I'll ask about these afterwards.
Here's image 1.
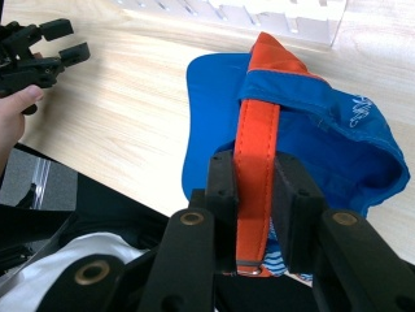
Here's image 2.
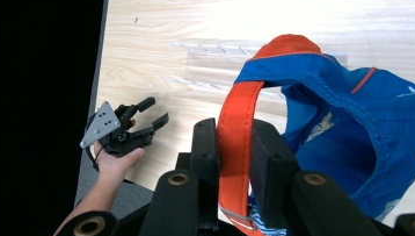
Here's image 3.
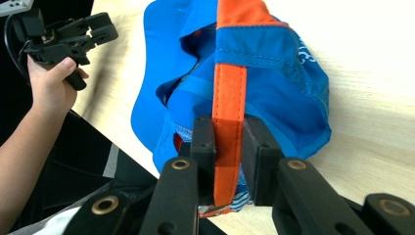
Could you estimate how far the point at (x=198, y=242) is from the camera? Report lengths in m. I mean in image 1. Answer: Around 0.064m.
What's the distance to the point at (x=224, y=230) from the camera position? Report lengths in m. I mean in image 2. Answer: Around 0.492m.
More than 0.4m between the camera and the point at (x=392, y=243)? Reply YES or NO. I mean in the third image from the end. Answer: NO.
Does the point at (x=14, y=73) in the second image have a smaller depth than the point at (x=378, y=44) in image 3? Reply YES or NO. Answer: NO.
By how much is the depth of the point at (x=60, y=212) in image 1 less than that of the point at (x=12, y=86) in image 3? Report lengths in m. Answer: 0.189m.
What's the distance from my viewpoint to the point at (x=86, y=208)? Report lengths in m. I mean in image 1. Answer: Around 0.531m.
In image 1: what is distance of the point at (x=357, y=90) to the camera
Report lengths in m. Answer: Around 0.268m.
